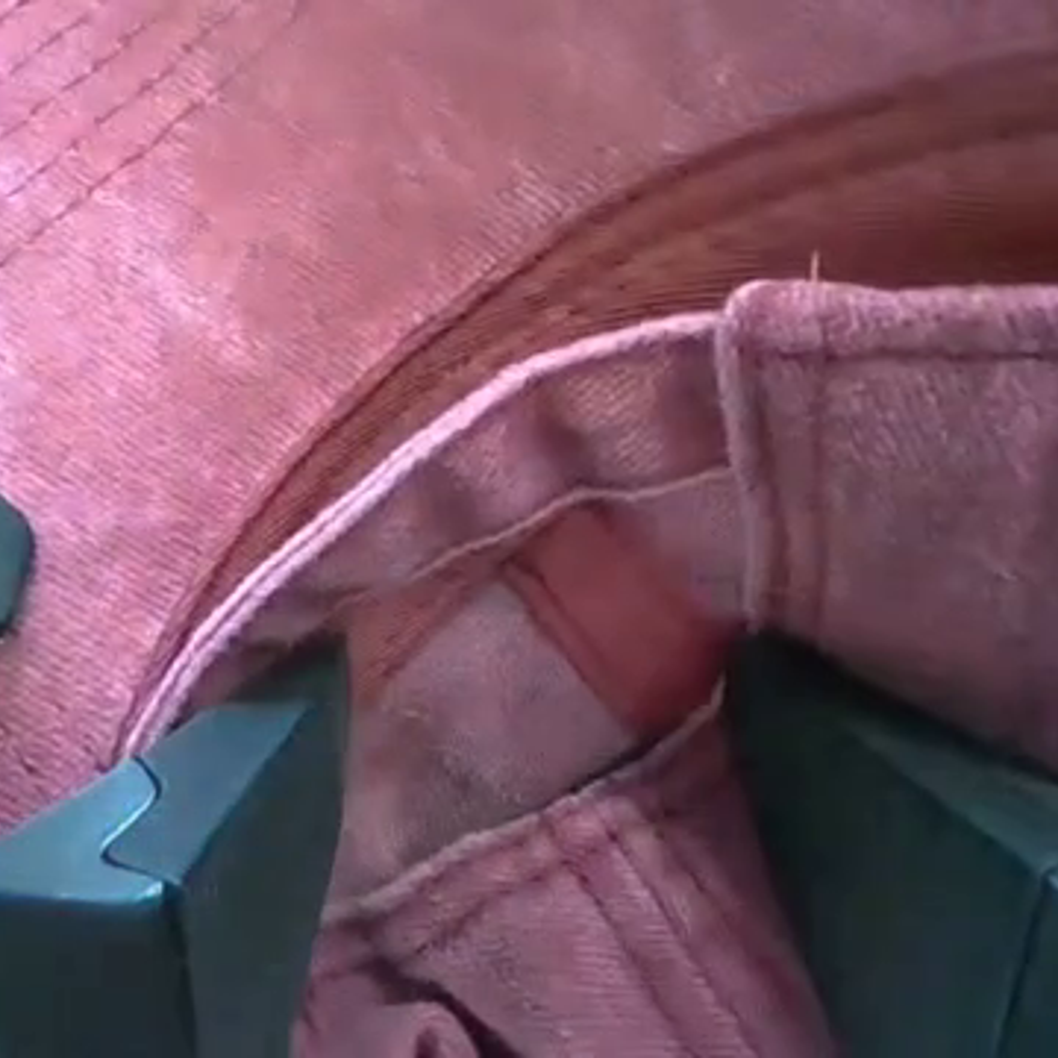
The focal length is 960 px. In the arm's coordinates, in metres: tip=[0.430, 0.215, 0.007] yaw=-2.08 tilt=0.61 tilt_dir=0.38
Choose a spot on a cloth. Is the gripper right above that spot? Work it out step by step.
Cloth: pixel (283, 265)
Going straight down, the gripper lands at: (563, 694)
Gap right in the image ≈ -0.028 m
Gap up in the image ≈ 0.048 m
Image right, in the arm's axes = (cos(yaw), sin(yaw)) = (cos(-2.08), sin(-2.08)) = (-0.487, -0.873)
Image up, in the arm's axes = (-sin(yaw), cos(yaw)) = (0.873, -0.487)
Move = gap right × image right + gap up × image up = -0.028 × (-0.487, -0.873) + 0.048 × (0.873, -0.487) = (0.056, 0.001) m
New position = tip + move = (0.430, 0.215) + (0.056, 0.001) = (0.486, 0.216) m
Length of the move = √(0.056² + 0.001²) = 0.056 m
Lined up (within 0.02 m)? 0.056 ≥ 0.02, so no
